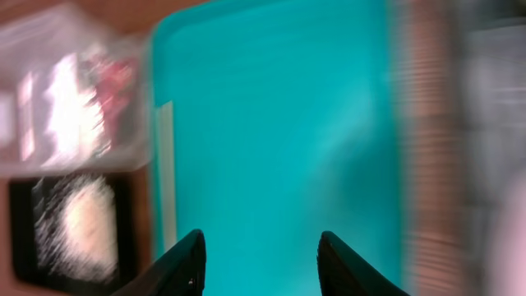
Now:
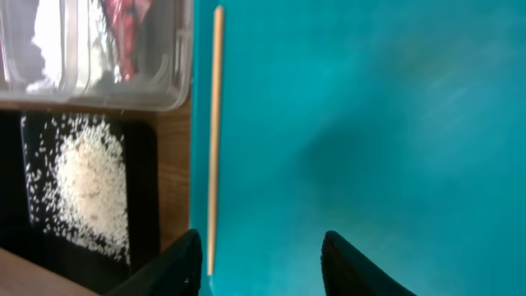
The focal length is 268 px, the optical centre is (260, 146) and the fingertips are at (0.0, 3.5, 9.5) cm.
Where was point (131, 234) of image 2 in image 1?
[118, 255]
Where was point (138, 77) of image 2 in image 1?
[120, 147]
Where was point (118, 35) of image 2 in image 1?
[108, 124]
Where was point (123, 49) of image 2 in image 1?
[111, 131]
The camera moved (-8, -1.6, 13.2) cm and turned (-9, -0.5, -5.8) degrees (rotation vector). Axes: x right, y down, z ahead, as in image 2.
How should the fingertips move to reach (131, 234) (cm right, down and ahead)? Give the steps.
In image 1: (118, 255)
Lens distortion: small
With the camera's turn undone = (118, 255) rotated by (9, 0.5, 5.8) degrees = (120, 194)
Disparity in y = 194 - 234 = -40 px
Pixels from centre = 194 - 146 = 48 px
Depth = (focal length × move down - pixels from centre × move ahead) / disparity = (268 × (-1.6) - 48 × 13.2) / (-40) = (-428.8 - 633.6) / (-40) = -1062.4 / (-40) = 26.6 cm
Right of the camera ≈ -12.9 cm
Down from the camera ≈ 8.8 cm
Offset = (right, down, depth) - fingertips = (-12.9, 8.8, 26.6) - (0.0, 3.5, 9.5) = (-12.9, 5.3, 17.1) cm
Is that point where the fingertips would close? no
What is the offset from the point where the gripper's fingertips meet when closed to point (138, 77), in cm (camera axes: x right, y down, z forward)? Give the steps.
In image 1: (120, 147)
Lens distortion: small, but the shift is too small to rely on once the turn is undone
Depth by eye ≈ 22.2 cm
Right of the camera = (x - centre x) × depth / focal length = (138 - 260) × 22.2 / 268 = -10.1 cm
Down from the camera = (y - centre y) × depth / focal length = (77 - 146) × 22.2 / 268 = -5.7 cm
Offset = (right, down, depth) - fingertips = (-10.1, -5.7, 22.2) - (0.0, 3.5, 9.5) = (-10.1, -9.2, 12.7) cm
Is that point where the fingertips would close? no
